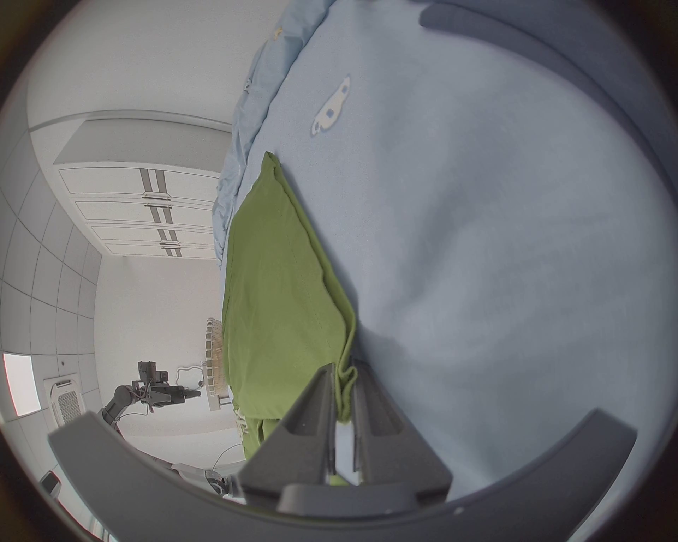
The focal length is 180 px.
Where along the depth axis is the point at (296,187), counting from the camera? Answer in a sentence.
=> It's roughly 13.1 cm from the lens.
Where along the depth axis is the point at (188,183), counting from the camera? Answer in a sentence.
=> It's roughly 99.7 cm from the lens.
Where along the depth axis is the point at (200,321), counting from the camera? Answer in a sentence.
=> It's roughly 258.6 cm from the lens.
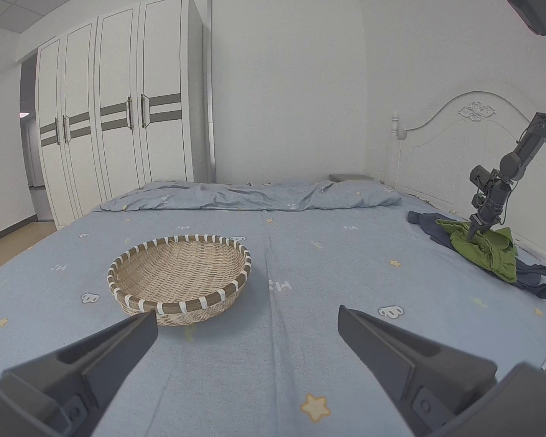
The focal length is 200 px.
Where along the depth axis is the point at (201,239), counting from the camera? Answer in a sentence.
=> It's roughly 47.2 cm from the lens.
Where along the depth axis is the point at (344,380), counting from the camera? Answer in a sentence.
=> It's roughly 22.0 cm from the lens.
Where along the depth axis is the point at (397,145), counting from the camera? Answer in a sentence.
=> It's roughly 135.3 cm from the lens.
